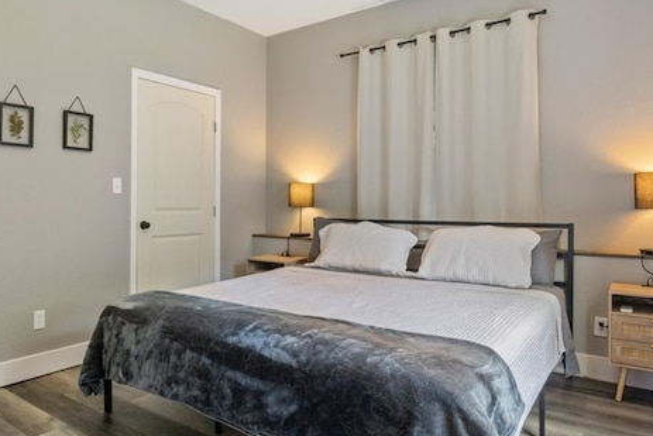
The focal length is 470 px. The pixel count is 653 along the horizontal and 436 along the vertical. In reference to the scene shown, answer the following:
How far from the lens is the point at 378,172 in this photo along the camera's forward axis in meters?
3.99

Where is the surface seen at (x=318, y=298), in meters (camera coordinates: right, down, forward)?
(-0.05, 0.41, 2.40)

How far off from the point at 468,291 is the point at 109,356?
1885 millimetres

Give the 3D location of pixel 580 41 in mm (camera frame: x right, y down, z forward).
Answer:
(1655, -1159, 3266)

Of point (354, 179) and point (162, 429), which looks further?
point (354, 179)

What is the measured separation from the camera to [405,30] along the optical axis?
12.7ft

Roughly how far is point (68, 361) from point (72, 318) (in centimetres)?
29

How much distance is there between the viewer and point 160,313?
204 cm

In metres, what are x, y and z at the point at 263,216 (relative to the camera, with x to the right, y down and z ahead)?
(-0.65, -0.01, 4.72)

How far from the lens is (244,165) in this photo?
448cm

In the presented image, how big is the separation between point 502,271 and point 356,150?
1.80 metres

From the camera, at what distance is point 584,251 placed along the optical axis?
10.3ft

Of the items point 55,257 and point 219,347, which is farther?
point 55,257

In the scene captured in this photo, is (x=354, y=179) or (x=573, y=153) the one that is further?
(x=354, y=179)

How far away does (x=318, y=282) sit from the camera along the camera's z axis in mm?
2850

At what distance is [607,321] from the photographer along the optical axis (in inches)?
120

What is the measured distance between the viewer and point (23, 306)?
276 cm

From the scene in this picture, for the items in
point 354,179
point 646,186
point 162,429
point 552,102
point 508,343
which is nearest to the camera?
point 508,343

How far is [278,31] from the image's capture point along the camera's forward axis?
4573 millimetres

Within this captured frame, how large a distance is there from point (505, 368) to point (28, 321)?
274 centimetres

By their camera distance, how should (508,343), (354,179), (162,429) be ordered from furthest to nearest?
(354,179) > (162,429) > (508,343)

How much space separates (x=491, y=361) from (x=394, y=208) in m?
2.36

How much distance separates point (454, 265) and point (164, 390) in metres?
1.83
